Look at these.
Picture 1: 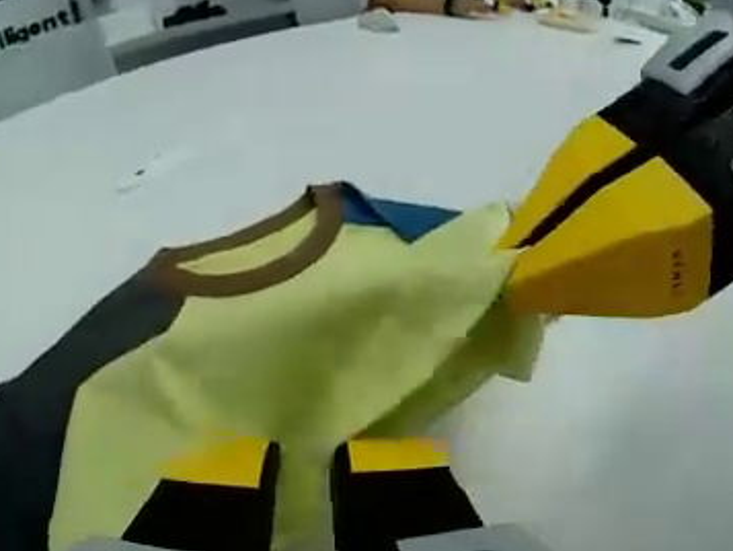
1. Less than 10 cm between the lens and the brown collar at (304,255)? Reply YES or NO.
NO
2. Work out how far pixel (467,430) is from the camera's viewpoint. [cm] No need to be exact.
~18 cm
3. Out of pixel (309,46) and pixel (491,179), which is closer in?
Pixel (491,179)
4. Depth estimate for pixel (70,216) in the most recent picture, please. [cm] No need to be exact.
~32 cm
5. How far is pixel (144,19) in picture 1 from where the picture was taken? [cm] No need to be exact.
~157 cm
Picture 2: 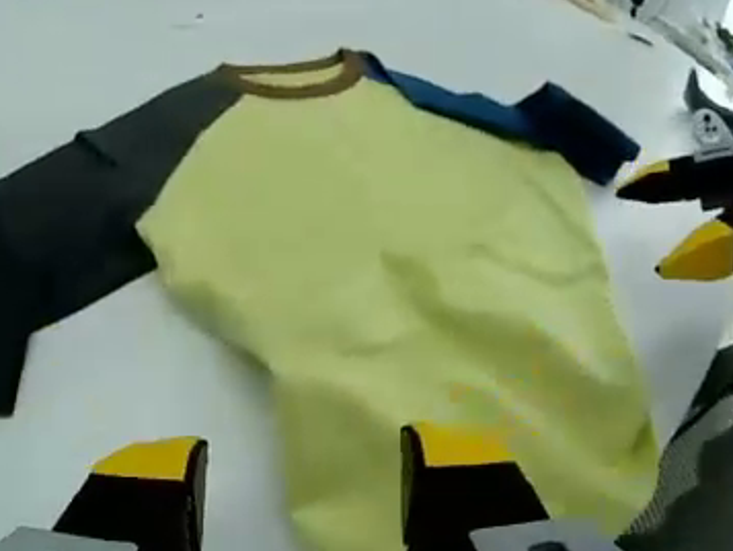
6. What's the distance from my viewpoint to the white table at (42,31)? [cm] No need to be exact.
~36 cm
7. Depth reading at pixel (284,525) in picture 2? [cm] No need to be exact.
~15 cm
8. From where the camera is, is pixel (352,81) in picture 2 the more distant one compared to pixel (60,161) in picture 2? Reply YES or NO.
YES
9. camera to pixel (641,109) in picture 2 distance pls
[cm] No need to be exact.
~54 cm
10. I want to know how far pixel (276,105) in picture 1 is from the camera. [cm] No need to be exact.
~51 cm
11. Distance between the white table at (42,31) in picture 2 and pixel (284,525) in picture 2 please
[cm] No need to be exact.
~58 cm
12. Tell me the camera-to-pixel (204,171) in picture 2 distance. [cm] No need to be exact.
~25 cm
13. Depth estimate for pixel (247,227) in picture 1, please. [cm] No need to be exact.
~30 cm
